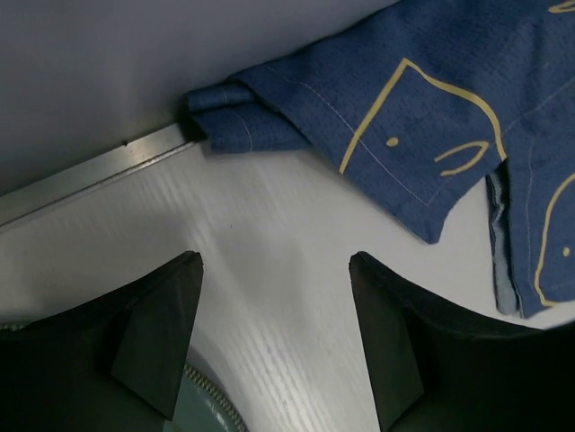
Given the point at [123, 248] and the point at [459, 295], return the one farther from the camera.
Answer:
the point at [459, 295]
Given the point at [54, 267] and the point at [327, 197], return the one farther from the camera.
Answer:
the point at [327, 197]
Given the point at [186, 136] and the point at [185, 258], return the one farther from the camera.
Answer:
the point at [186, 136]
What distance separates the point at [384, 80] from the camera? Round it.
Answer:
about 8 inches
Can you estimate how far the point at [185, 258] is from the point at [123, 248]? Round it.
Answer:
about 2 inches
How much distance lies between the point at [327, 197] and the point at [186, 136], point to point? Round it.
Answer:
about 4 inches
